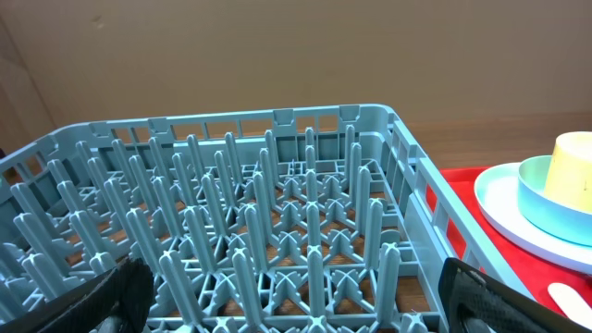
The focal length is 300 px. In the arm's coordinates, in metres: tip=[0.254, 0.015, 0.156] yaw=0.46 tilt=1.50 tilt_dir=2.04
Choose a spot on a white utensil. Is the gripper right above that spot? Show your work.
White utensil: pixel (572, 304)
Where the gripper would land: below the picture
Offset right in the picture ≈ 0.213 m
Offset up in the picture ≈ 0.090 m
Picture right, in the arm's axes = (cos(yaw), sin(yaw)) = (cos(0.46), sin(0.46)) = (0.896, 0.444)
Picture up, in the arm's axes = (-sin(yaw), cos(yaw)) = (-0.444, 0.896)
Move = offset right * picture right + offset up * picture up = 0.213 * (0.896, 0.444) + 0.090 * (-0.444, 0.896) = (0.151, 0.175) m
Target = tip + move = (0.254, 0.015) + (0.151, 0.175) = (0.405, 0.190) m
Length of the move = sqrt(0.151^2 + 0.175^2) = 0.231 m
Lined up (within 0.02 m)? 0.231 >= 0.02, so no
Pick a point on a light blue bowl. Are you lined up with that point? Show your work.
Light blue bowl: pixel (566, 222)
Where the gripper would land: below the picture
Offset right in the picture ≈ 0.254 m
Offset up in the picture ≈ 0.160 m
Picture right, in the arm's axes = (cos(yaw), sin(yaw)) = (cos(0.46), sin(0.46)) = (0.896, 0.444)
Picture up, in the arm's axes = (-sin(yaw), cos(yaw)) = (-0.444, 0.896)
Move = offset right * picture right + offset up * picture up = 0.254 * (0.896, 0.444) + 0.160 * (-0.444, 0.896) = (0.157, 0.256) m
Target = tip + move = (0.254, 0.015) + (0.157, 0.256) = (0.411, 0.271) m
Length of the move = sqrt(0.157^2 + 0.256^2) = 0.300 m
Lined up (within 0.02 m)? 0.300 >= 0.02, so no
